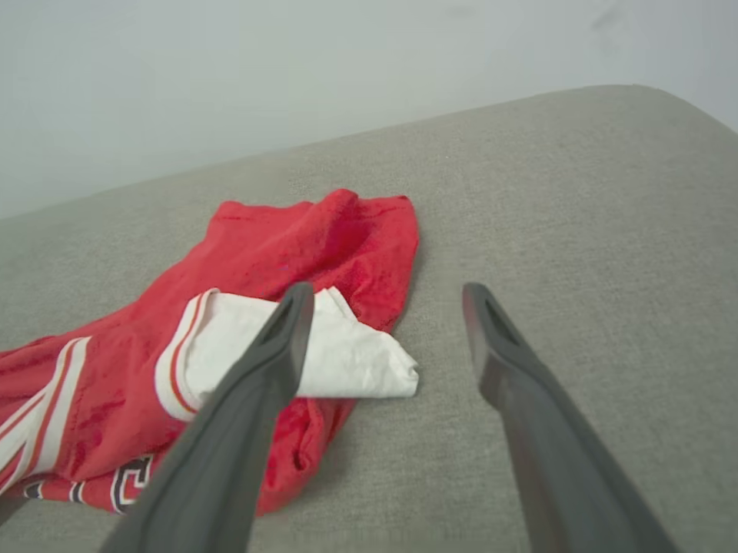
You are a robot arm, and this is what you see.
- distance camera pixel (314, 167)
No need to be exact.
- It's roughly 39 cm from the lens.
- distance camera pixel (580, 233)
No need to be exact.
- It's roughly 25 cm from the lens.
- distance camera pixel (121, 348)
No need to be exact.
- It's roughly 22 cm from the lens.
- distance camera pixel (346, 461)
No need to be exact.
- It's roughly 19 cm from the lens.
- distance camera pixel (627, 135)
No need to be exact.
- It's roughly 32 cm from the lens.
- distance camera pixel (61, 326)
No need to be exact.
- It's roughly 30 cm from the lens.
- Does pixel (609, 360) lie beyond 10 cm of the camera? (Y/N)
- Y
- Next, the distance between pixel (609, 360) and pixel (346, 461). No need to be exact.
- Best guess: 15 cm.
